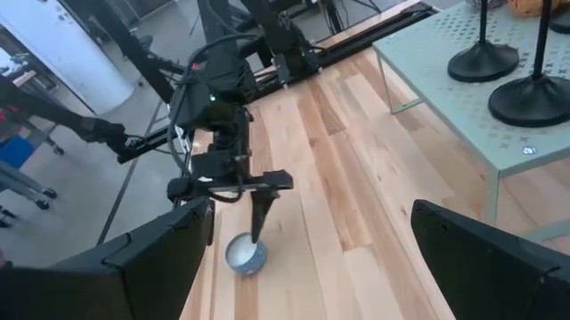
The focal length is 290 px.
Prompt: need width of the blue-and-white patterned candle cup at (246, 253)
I need it in meters.
Response: Approx. 0.065 m

Prompt: How far is the blue-and-white patterned candle cup at (246, 253) from me, looking through this camera? I need it in meters.
Response: Approx. 0.440 m

